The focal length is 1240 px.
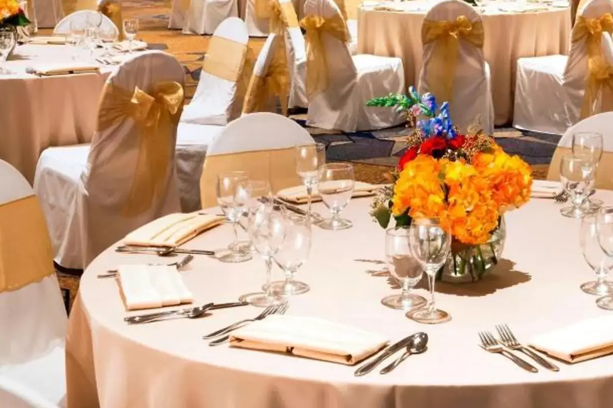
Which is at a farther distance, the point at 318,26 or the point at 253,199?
the point at 318,26

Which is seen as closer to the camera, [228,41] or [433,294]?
[433,294]

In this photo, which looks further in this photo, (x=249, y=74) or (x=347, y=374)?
(x=249, y=74)

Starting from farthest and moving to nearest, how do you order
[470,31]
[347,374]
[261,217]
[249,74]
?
[470,31] > [249,74] > [261,217] > [347,374]

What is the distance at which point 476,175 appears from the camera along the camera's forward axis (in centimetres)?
232

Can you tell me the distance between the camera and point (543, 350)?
6.78 feet

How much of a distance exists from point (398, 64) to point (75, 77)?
3179 mm

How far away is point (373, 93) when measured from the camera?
8.13 meters

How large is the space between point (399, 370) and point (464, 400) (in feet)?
0.41

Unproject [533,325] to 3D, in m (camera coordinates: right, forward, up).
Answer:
(0.41, 2.24, -0.22)

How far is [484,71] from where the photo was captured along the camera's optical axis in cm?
769

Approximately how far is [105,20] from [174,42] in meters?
6.63

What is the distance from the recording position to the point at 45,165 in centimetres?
529

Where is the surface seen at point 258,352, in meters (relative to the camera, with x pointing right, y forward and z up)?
(-0.08, 2.13, -0.25)

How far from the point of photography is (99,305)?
2449 mm

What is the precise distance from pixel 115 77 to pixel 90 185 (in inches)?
18.7

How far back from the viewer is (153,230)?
2.97 meters

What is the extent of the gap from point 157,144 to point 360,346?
2992mm

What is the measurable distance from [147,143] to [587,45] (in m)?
3.37

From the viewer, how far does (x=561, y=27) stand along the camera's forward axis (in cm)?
845

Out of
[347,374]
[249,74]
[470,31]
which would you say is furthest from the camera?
[470,31]

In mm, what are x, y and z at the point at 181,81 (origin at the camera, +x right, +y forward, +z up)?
(-482, 4926, 482)

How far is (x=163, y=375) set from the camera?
7.17ft
